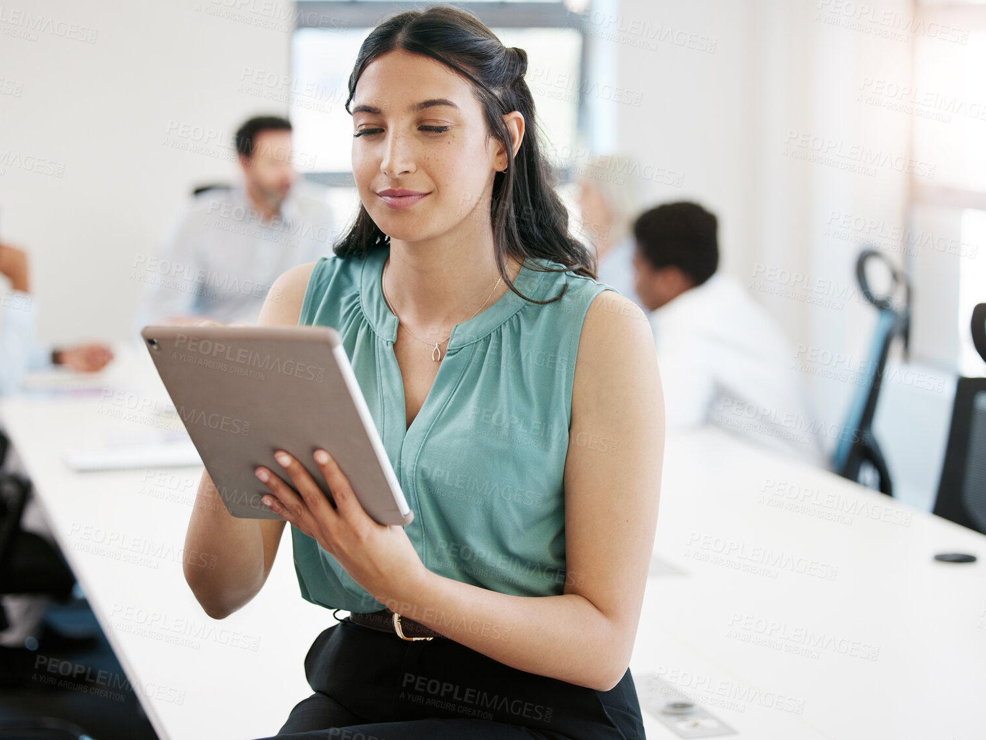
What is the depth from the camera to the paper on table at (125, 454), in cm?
244.5
